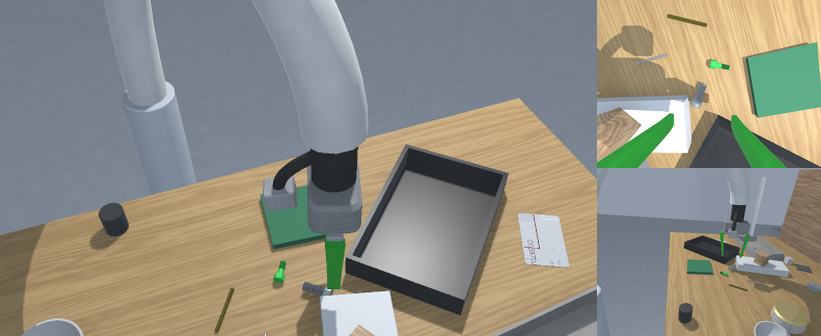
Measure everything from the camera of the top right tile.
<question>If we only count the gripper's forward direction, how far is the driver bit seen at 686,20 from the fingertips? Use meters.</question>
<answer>0.050 meters.</answer>
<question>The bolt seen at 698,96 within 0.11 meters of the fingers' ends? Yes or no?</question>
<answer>Yes.</answer>
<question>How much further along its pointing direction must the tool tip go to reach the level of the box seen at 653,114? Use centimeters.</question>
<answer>2.6 centimeters.</answer>
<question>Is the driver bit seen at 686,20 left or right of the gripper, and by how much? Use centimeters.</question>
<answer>2.7 centimeters to the left.</answer>
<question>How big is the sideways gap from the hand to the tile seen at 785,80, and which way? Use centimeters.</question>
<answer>11.9 centimeters to the right.</answer>
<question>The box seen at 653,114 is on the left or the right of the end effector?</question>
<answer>Left.</answer>
